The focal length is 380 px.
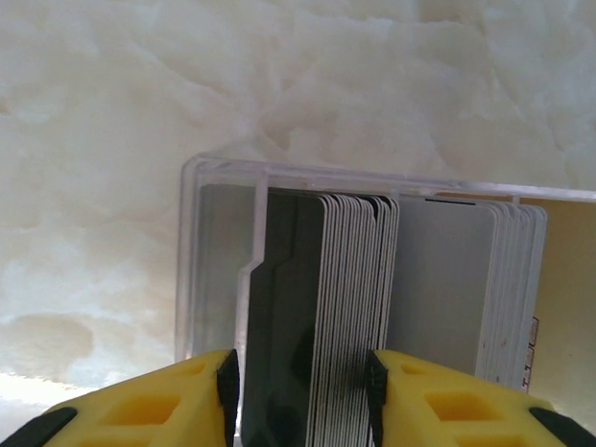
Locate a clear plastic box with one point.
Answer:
[191, 260]

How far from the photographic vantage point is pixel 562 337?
10.4cm

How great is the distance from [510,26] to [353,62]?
0.247ft

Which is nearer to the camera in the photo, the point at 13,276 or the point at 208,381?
the point at 208,381

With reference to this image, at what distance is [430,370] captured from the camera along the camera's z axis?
0.250ft

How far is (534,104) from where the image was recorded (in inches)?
6.58

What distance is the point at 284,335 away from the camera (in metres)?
0.092

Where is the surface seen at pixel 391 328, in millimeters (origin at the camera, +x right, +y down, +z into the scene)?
(24, 27, 97)

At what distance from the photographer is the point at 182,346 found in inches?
5.33

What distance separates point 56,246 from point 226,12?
9.4cm

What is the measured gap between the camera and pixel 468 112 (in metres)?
0.158

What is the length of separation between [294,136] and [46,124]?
79mm

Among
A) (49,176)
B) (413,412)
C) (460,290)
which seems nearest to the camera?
(413,412)

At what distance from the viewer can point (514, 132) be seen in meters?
0.166

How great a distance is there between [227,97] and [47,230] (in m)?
0.072

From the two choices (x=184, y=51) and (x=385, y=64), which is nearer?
(x=184, y=51)

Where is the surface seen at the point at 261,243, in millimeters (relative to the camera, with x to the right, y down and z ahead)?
(-9, 5, 96)

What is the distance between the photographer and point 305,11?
0.133m
